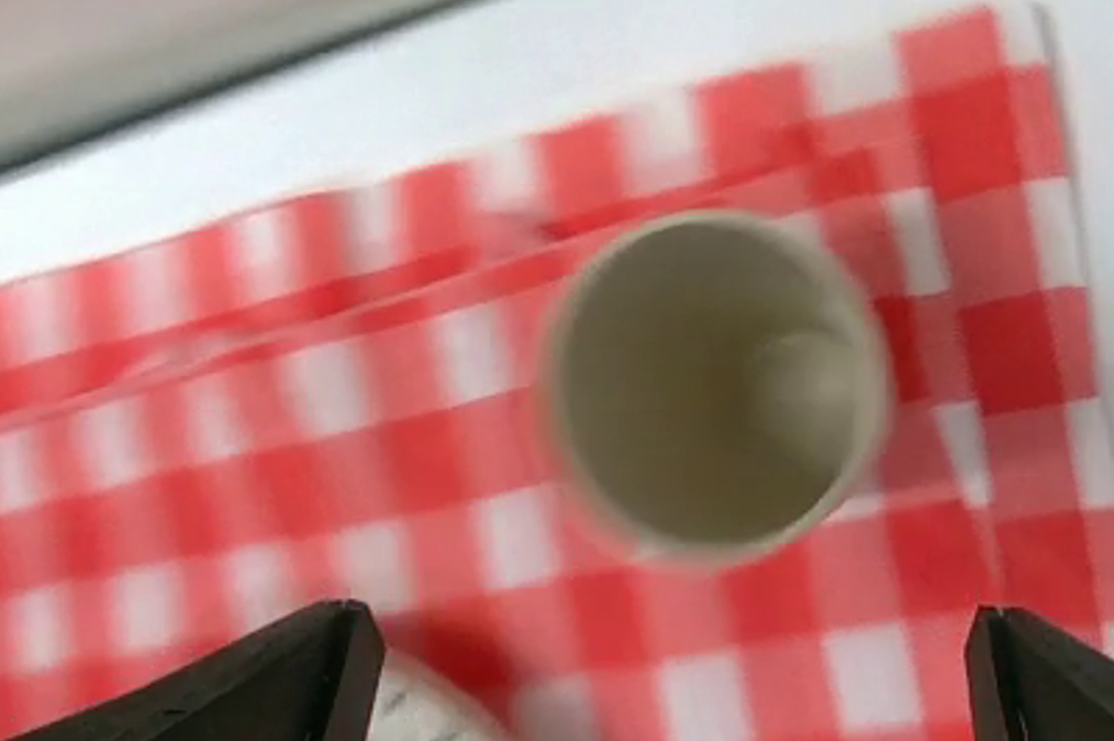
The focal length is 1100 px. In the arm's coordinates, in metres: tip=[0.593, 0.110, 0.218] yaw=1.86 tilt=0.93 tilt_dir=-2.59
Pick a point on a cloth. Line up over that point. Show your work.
Cloth: pixel (82, 472)
Spot straight below the gripper: (904, 564)
Error right in the image ≈ -0.320 m
Error up in the image ≈ 0.030 m
Image right, in the arm's axes = (cos(yaw), sin(yaw)) = (cos(1.86), sin(1.86)) = (-0.285, 0.958)
Image up, in the arm's axes = (-sin(yaw), cos(yaw)) = (-0.958, -0.285)
Move = error right × image right + error up × image up = -0.320 × (-0.285, 0.958) + 0.030 × (-0.958, -0.285) = (0.062, -0.315) m
Target = tip + move = (0.593, 0.110) + (0.062, -0.315) = (0.655, -0.205) m
Distance to move = √(0.062² + (-0.315)²) = 0.321 m
Lined up before the move (within 0.02 m)? 0.321 ≥ 0.02, so no
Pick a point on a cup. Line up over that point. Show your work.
Cup: pixel (719, 394)
Spot straight below the gripper: (904, 564)
Error right in the image ≈ -0.051 m
Error up in the image ≈ 0.051 m
Image right, in the arm's axes = (cos(yaw), sin(yaw)) = (cos(1.86), sin(1.86)) = (-0.285, 0.958)
Image up, in the arm's axes = (-sin(yaw), cos(yaw)) = (-0.958, -0.285)
Move = error right × image right + error up × image up = -0.051 × (-0.285, 0.958) + 0.051 × (-0.958, -0.285) = (-0.034, -0.063) m
Target = tip + move = (0.593, 0.110) + (-0.034, -0.063) = (0.559, 0.047) m
Distance to move = √((-0.034)² + (-0.063)²) = 0.072 m
Lined up before the move (within 0.02 m)? 0.072 ≥ 0.02, so no
